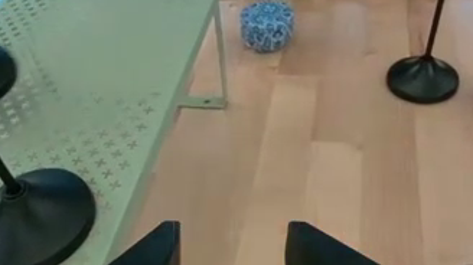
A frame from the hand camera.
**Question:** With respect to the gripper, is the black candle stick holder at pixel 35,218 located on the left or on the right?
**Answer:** Left

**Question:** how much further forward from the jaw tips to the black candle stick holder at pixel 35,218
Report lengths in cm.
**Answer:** 12.1 cm

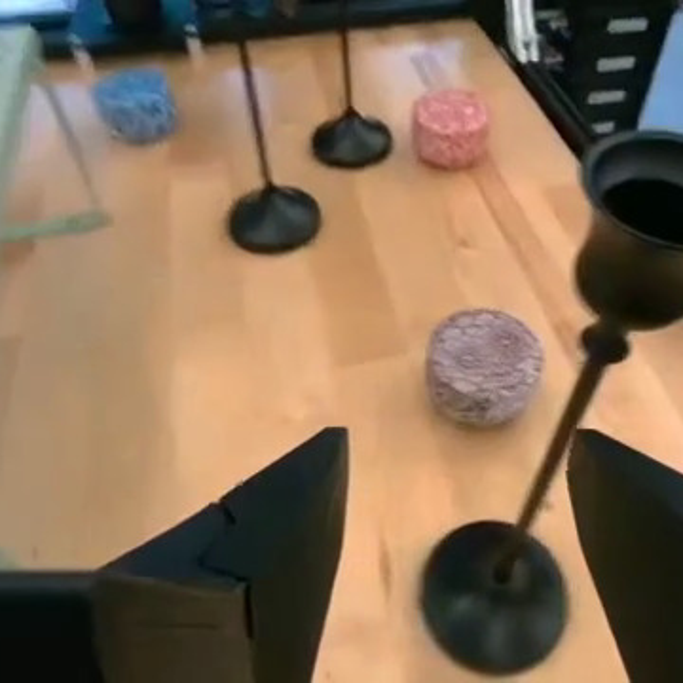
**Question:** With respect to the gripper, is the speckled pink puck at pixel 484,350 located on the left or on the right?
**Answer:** Right

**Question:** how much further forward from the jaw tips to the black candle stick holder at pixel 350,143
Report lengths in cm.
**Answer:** 43.4 cm

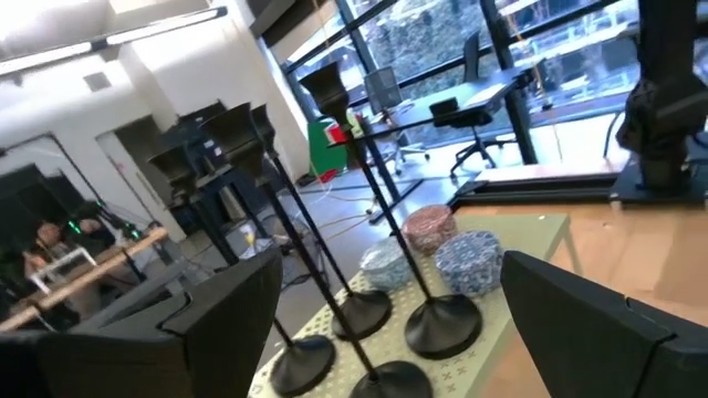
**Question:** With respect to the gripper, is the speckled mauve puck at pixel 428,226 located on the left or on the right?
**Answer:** Right

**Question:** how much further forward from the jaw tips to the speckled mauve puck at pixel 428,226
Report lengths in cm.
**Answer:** 28.7 cm

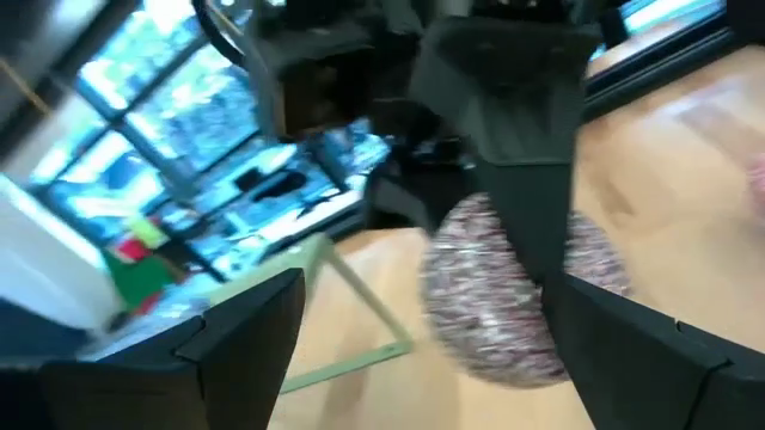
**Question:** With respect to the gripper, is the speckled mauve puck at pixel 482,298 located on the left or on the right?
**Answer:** Right

